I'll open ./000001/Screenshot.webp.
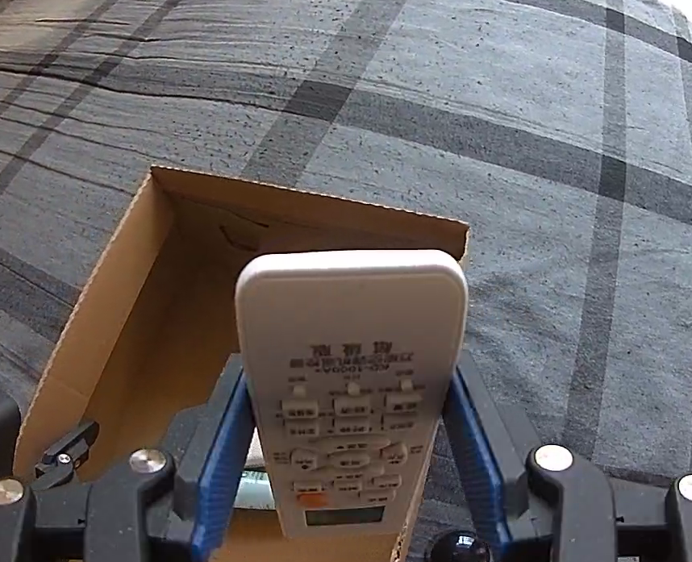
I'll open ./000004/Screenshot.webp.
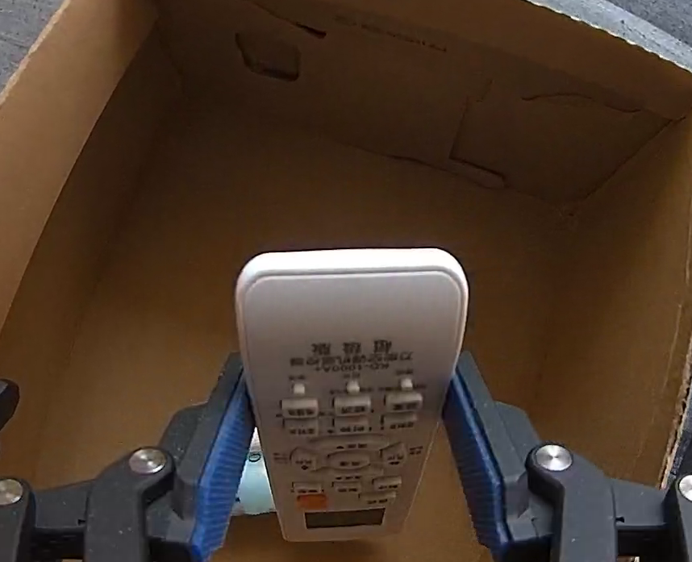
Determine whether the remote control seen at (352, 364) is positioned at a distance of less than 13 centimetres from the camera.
Yes.
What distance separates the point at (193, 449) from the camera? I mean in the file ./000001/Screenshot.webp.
8.3 centimetres.
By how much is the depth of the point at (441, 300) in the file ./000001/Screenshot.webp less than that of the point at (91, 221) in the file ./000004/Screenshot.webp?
9.9 centimetres.
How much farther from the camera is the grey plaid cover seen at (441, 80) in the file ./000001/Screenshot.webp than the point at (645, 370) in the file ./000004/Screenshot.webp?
37.4 centimetres.
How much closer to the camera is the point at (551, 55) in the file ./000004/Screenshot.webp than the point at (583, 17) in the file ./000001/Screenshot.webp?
41.2 centimetres.
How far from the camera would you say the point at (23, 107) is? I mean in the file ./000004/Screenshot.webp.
12.9 centimetres.
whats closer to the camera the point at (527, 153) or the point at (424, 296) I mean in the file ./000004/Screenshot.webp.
The point at (424, 296).
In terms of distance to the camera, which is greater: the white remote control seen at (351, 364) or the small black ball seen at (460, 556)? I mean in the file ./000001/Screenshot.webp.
The small black ball.
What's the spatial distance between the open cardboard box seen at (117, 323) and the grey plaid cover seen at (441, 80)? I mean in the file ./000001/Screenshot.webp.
40.4 centimetres.
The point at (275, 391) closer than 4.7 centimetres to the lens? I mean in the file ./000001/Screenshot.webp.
No.
